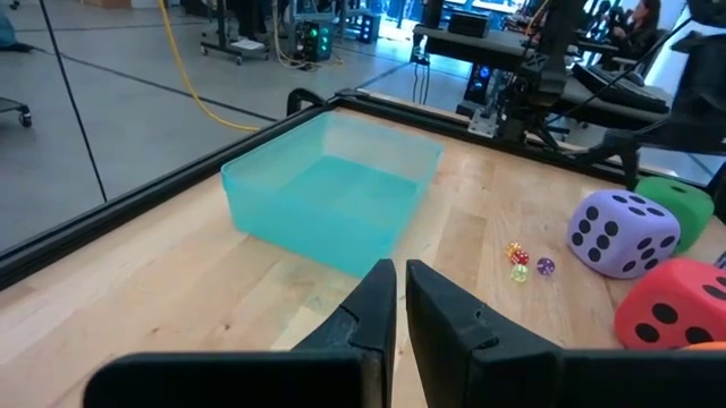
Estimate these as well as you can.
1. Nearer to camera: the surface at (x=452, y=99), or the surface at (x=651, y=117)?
The closer one is the surface at (x=651, y=117).
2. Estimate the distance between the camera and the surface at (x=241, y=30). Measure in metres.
I'd say 4.48m.
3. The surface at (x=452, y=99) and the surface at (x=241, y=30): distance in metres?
Estimated: 2.73m.
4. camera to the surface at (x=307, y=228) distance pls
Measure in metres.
Its depth is about 0.35m.
